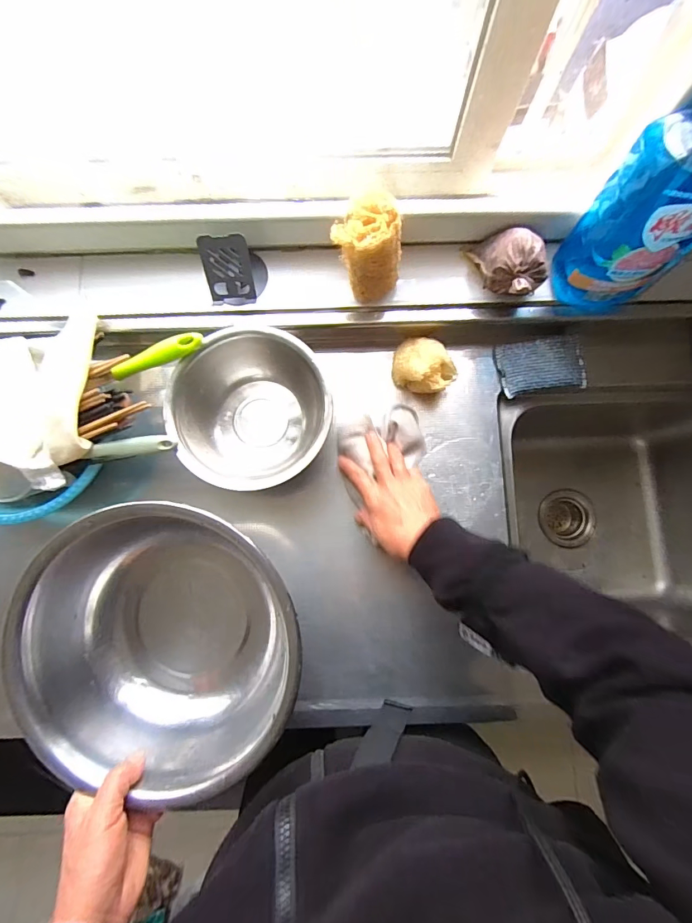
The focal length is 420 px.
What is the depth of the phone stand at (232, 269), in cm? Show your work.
Edges: (203, 269), (267, 269)
Real size ≈ 8.3 cm
Size in the image = 267 − 203 = 64 px
Distance = focal length × real size / size in the image = 420 × 8.3 / 64 = 54.5 cm
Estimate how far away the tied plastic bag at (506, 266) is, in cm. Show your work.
Edges: (465, 254), (546, 254)
Real size ≈ 10.6 cm
Size in the image = 546 − 465 = 81 px
Distance = focal length × real size / size in the image = 420 × 10.6 / 81 = 55.0 cm
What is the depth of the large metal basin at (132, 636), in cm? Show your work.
Edges: (149, 500), (149, 809)
Real size ≈ 30.6 cm
Size in the image = 809 − 500 = 309 px
Distance = focal length × real size / size in the image = 420 × 30.6 / 309 = 41.6 cm
